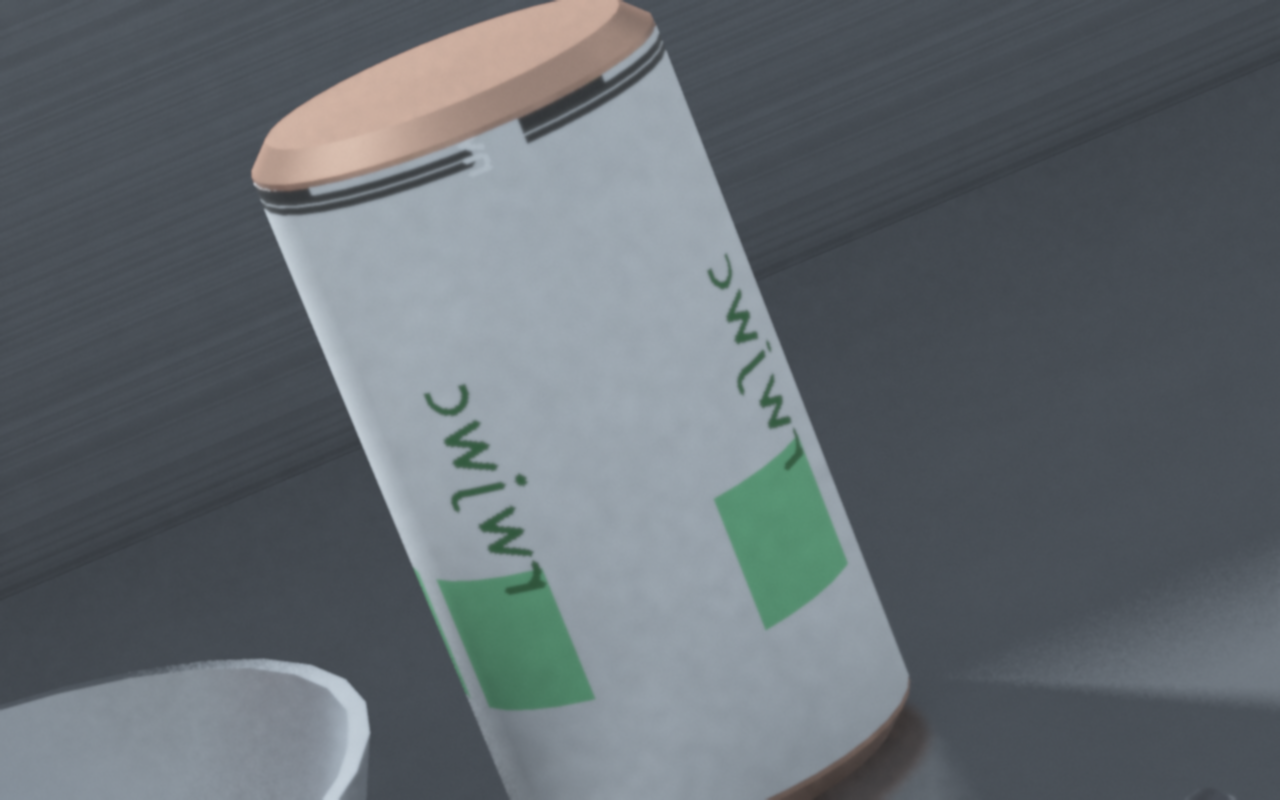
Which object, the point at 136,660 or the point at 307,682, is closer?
the point at 307,682

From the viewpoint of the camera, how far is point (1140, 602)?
74.5cm

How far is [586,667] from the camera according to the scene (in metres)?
0.704

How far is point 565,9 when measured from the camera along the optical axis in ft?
2.368

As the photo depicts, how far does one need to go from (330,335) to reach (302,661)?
0.625 ft

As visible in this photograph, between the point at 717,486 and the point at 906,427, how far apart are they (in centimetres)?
18.6

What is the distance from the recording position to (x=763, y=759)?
0.708 meters

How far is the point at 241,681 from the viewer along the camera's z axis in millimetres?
734

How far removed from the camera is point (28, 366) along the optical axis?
1023 mm

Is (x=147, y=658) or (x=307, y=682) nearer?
(x=307, y=682)

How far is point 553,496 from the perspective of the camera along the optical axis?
27.40 inches

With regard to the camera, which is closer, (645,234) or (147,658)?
(645,234)

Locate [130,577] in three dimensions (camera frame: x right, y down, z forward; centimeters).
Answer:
(-10.9, 3.8, 99.2)

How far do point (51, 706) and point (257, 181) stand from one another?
0.348ft

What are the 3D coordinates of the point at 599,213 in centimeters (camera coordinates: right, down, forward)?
(-0.6, -2.8, 68.9)

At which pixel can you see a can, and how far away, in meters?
(583, 415), 0.692 meters

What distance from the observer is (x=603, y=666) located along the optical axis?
27.70 inches

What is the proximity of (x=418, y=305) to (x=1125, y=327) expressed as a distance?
237 millimetres
